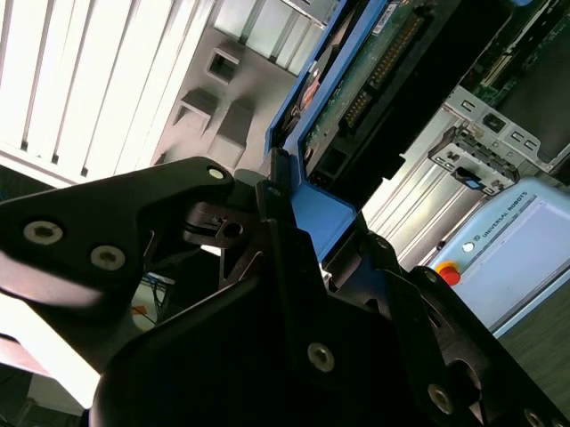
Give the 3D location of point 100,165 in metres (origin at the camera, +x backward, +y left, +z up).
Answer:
(-0.482, 0.254, 0.064)

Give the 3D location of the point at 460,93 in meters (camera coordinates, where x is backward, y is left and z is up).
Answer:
(-0.265, -0.134, 0.089)

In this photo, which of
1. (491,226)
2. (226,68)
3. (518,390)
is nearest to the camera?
(518,390)

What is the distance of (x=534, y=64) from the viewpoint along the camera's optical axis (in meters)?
0.397

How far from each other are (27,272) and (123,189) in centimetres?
3.0

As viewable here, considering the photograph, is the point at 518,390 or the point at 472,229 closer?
the point at 518,390

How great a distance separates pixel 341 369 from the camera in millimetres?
67

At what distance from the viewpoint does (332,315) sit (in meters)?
0.077

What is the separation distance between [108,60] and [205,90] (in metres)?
0.118

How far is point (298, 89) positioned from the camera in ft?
0.749

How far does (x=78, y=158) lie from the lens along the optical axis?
0.477 meters

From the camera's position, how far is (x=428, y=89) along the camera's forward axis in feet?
0.375

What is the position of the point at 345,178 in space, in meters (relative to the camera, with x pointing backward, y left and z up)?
(-0.133, -0.023, 0.012)

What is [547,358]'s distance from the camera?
204.2cm

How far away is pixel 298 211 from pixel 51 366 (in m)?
0.086

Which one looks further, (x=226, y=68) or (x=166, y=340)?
(x=226, y=68)

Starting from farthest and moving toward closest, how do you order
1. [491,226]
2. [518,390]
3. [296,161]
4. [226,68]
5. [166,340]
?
1. [491,226]
2. [226,68]
3. [296,161]
4. [518,390]
5. [166,340]

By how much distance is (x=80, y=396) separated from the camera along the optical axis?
6.6cm

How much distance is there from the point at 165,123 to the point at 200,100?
0.067 metres

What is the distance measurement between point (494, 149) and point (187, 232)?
336 millimetres

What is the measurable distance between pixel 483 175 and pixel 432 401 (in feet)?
1.089

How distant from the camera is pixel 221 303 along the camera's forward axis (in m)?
0.075

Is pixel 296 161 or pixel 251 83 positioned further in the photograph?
pixel 251 83
